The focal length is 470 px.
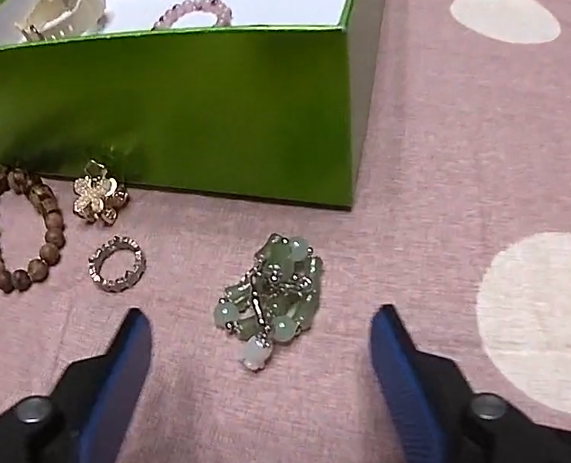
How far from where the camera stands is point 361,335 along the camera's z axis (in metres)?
0.147

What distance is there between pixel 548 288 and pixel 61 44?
0.614ft

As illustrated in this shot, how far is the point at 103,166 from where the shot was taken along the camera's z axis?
18.2 cm

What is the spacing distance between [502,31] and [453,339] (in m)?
0.199

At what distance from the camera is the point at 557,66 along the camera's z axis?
0.220 m

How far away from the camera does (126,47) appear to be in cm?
13.5

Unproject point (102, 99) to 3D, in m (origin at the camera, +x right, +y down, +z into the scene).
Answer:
(-0.065, -0.047, 0.156)

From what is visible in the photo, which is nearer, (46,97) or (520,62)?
(46,97)

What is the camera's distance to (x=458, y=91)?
21.4cm

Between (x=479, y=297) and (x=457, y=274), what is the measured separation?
1.1 cm

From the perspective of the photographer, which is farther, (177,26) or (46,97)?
(177,26)

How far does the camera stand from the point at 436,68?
227 millimetres

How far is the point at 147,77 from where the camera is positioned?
14.4 centimetres

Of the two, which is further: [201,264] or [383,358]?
[201,264]

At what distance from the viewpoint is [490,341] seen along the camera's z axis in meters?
0.139

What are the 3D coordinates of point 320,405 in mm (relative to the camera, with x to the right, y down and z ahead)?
(11, 52, 135)

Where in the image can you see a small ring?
(117, 264)

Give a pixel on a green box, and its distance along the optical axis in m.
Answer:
(146,113), 0.157 m

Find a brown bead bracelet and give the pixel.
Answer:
(19, 229)

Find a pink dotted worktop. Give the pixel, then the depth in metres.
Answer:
(538, 128), 0.193 metres

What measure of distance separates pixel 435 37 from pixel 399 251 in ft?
0.491

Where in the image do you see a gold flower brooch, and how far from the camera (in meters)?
(100, 191), 0.181 meters
